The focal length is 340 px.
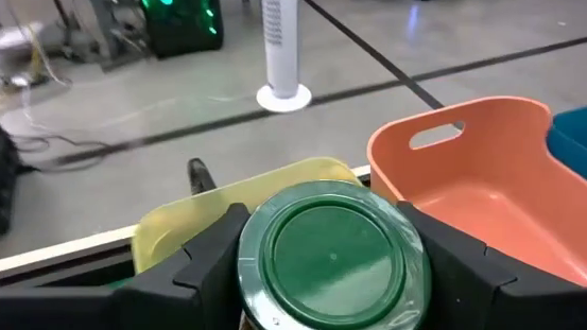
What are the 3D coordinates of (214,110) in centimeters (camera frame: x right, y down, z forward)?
(-42.6, -29.4, 185.4)

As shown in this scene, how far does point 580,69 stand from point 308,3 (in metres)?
2.03

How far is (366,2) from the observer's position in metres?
2.96

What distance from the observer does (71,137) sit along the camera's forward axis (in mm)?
1735

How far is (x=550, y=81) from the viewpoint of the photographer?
1985 mm

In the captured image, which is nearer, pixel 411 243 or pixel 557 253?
pixel 411 243

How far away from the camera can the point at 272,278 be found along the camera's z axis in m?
0.07

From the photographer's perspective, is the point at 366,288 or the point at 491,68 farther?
the point at 491,68

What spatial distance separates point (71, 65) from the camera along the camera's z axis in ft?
7.62

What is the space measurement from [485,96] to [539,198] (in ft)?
6.25

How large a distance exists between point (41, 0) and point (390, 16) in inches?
107.39

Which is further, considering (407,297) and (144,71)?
(144,71)

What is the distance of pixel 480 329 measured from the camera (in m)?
0.06

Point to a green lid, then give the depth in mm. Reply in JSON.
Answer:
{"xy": [333, 259], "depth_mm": 77}

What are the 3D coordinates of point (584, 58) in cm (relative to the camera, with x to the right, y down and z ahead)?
(183.2, -66.9, 216.1)

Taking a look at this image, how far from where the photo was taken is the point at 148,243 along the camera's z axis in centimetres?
19.6

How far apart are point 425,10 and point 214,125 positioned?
2110 mm

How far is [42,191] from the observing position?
1462 millimetres
